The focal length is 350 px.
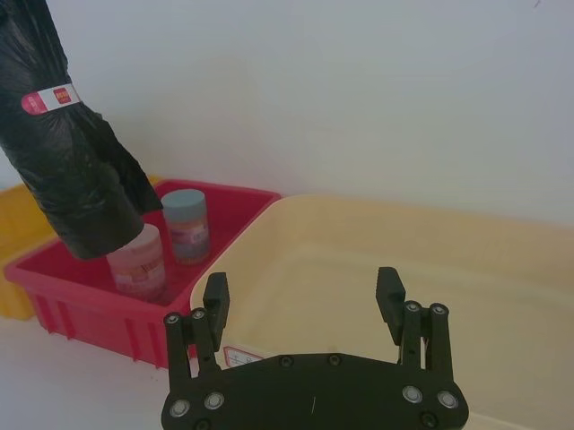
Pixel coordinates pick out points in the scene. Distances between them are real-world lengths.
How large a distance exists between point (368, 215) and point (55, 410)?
13.33 inches

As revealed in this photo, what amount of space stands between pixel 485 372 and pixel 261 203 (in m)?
0.290

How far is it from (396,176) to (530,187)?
12.7 cm

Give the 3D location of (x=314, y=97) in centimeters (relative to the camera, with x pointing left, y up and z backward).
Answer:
(-3.2, 12.7, -37.8)

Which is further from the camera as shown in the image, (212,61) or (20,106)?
(212,61)

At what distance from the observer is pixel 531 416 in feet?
0.856

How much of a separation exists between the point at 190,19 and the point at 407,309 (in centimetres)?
38.3

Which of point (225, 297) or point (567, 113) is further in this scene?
point (567, 113)

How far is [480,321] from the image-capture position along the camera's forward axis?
334 millimetres

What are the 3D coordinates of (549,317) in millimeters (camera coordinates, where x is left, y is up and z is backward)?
(-254, -98, -335)

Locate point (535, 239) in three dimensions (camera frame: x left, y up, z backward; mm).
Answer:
(-257, -25, -357)

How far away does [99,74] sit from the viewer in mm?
477

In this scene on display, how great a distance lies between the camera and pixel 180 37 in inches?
15.90

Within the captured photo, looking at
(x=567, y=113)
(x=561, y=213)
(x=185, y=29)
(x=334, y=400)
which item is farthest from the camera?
(x=185, y=29)

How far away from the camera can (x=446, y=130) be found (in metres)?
0.343

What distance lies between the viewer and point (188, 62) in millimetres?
417

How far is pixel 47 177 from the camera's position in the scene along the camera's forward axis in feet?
0.619

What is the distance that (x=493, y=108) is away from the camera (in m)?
0.314

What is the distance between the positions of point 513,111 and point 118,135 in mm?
491

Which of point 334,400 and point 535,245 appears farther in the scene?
point 535,245

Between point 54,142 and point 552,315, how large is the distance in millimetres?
430

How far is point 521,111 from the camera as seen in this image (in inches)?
12.07

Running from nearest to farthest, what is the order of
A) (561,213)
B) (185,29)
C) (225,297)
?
(225,297) < (561,213) < (185,29)
